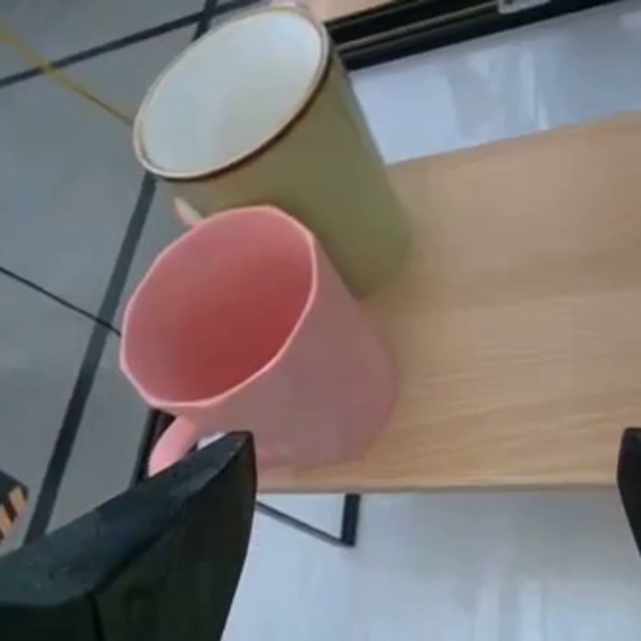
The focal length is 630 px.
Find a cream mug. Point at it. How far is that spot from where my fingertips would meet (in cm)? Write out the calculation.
Where the fingertips would meet: at (448, 465), depth ≈ 11.0 cm
Cream mug: at (268, 134), depth ≈ 23.9 cm
Forward = object depth - fingertip depth = 23.9 - 11.0 = 12.9 cm
Right of the fingertips ≈ -5.7 cm
Down from the fingertips ≈ -10.3 cm
Total distance = sqrt(forward^2 + right^2 + down^2) = sqrt(12.9^2 + (-5.7)^2 + (-10.3)^2) = 17.5 cm
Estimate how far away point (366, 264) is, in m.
0.318
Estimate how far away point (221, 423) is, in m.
0.229
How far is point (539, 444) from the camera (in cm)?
26.7
